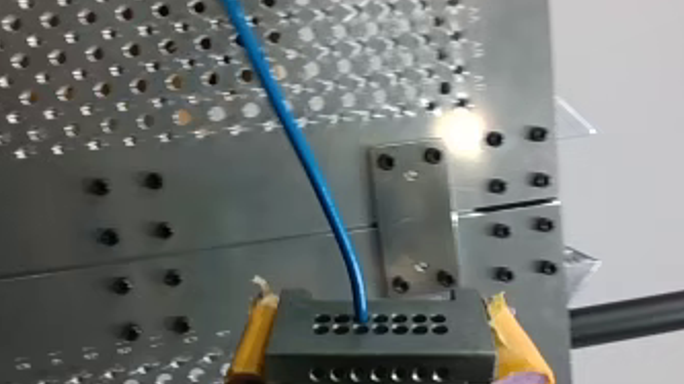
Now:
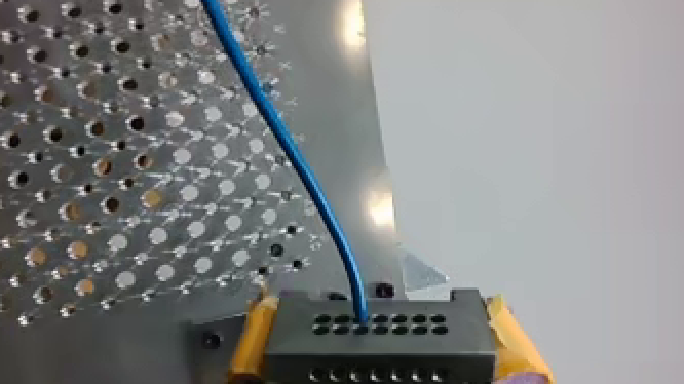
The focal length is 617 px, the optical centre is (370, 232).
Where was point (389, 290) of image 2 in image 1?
[542, 134]
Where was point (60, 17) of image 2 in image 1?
out of view
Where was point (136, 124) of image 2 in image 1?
out of view
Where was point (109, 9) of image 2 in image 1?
out of view
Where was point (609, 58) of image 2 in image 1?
out of view
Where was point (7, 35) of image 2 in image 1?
out of view
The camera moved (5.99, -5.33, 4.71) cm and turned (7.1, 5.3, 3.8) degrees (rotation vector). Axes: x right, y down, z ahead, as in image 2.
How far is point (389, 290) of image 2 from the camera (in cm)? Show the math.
In image 1: (542, 134)
Lens distortion: small
With the camera's turn undone = (542, 134) rotated by (-7.1, -5.3, -3.8) degrees = (476, 204)
Shift in x = 476 − 389 = 87 px
Pixels from centre = 476 − 370 = 106 px
Depth = (focal length × move right − pixels from centre × move ahead) / shift = (617 × 5.99 − 106 × 4.71) / 87 = (3695.83 − 499.26) / 87 = 3196.57 / 87 = 36.7 cm
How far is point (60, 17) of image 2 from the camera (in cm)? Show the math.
In image 1: out of view, so can't triangulate
Depth ≈ 31.4 cm
